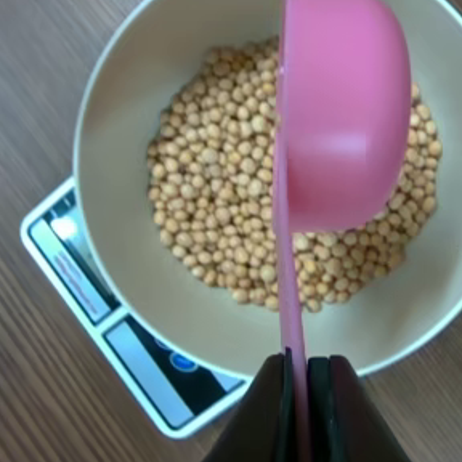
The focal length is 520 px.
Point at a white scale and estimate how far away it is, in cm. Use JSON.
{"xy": [183, 393], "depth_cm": 28.1}
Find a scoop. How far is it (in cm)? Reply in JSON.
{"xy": [344, 61], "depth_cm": 12.0}
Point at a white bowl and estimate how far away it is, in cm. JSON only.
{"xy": [212, 7], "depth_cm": 21.9}
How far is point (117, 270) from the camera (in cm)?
20.3
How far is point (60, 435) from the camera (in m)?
0.302
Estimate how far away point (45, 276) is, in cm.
30.4
